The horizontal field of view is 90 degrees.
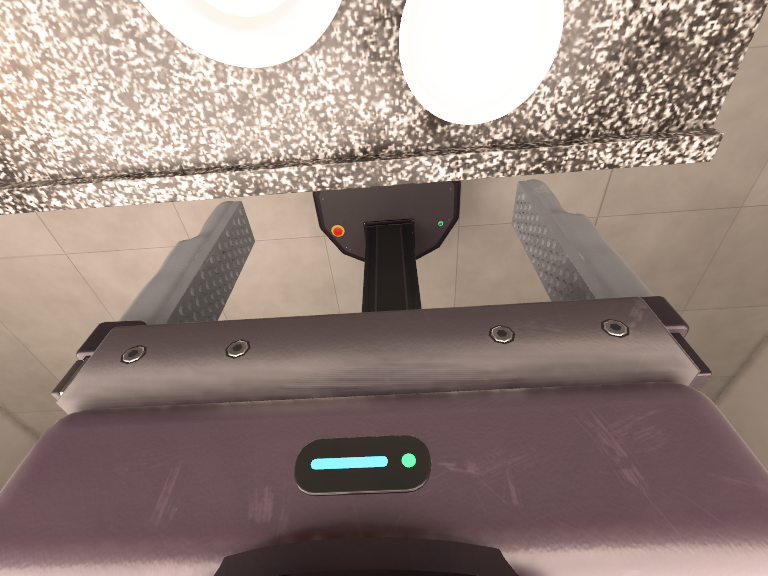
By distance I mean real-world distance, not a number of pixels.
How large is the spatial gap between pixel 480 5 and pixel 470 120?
0.402 feet

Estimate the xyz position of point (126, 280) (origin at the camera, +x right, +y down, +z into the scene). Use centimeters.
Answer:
(-125.3, -3.6, 186.7)

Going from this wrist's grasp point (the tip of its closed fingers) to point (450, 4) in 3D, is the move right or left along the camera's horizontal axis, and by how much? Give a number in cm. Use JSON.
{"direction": "right", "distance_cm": 7.8}

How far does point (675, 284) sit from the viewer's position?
6.244 ft

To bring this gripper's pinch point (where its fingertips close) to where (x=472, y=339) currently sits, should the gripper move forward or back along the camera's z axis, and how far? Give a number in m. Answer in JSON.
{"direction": "back", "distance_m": 0.089}

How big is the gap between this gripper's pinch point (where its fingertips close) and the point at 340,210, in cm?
121.9

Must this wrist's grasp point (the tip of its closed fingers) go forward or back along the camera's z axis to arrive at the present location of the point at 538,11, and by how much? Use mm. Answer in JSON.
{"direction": "forward", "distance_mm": 274}

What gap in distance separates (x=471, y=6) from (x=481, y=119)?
0.401 ft

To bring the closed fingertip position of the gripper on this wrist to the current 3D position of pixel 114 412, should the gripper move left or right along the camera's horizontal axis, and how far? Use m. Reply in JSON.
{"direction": "left", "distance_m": 0.044}

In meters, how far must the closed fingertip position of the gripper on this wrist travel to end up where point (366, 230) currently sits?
1.202

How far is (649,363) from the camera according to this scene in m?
0.064

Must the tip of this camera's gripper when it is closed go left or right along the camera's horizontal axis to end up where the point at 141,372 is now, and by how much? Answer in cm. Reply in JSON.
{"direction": "left", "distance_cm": 4.3}

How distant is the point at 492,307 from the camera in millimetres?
78

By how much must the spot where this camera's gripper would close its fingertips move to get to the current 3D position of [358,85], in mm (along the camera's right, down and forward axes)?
(-32, -233, 341)

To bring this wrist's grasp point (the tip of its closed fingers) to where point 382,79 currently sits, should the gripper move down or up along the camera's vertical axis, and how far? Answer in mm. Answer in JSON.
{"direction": "up", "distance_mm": 239}

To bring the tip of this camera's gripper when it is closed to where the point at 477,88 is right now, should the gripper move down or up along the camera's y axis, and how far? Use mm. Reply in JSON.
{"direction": "up", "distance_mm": 224}

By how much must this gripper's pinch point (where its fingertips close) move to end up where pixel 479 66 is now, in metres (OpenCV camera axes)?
(0.122, -0.247, 0.322)

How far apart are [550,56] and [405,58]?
166 millimetres

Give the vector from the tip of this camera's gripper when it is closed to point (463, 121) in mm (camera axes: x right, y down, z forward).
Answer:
(102, -177, 321)

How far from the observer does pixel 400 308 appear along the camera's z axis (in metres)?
1.019
